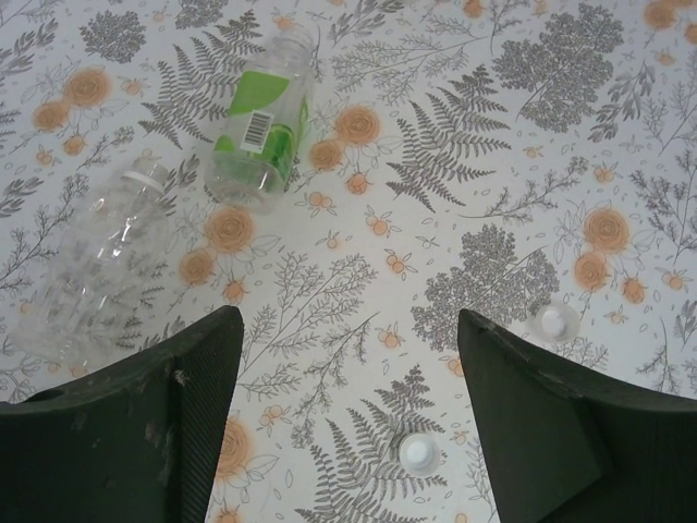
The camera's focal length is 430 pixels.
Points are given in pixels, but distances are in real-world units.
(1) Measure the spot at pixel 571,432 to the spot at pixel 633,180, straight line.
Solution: About 39.7 centimetres.
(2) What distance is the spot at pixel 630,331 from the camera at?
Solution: About 35.0 centimetres.
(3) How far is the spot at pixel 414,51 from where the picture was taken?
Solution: About 40.7 centimetres.
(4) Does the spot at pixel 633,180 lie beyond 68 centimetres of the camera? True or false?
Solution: False.
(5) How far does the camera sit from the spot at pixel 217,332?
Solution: About 12.4 centimetres.
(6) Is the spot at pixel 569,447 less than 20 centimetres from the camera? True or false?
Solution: True.
